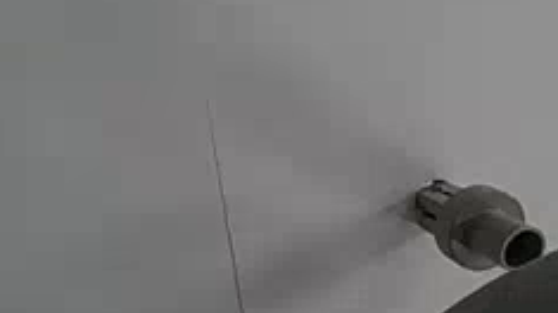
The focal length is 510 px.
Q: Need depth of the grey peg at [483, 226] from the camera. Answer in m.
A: 0.383 metres or so.
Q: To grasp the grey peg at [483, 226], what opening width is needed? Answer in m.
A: Somewhere near 0.066 metres.
